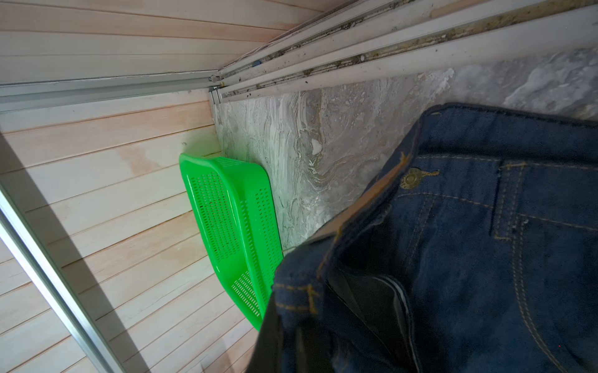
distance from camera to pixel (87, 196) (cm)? 41.5
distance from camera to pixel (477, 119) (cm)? 15.6
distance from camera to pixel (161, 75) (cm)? 42.3
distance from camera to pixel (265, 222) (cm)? 39.4
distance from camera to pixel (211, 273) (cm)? 62.2
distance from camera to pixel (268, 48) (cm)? 35.5
